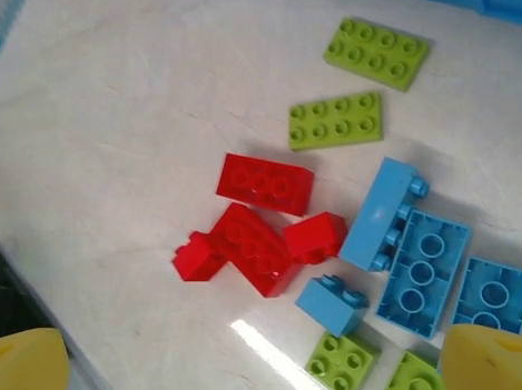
> Which side of the frame should the arm head for if it wants to avoid the small lime brick seen at 341,363: right or left?
Left
> If I poke the small lime brick seen at 341,363 on its right side, will it slide toward the centre of the photo?
Yes
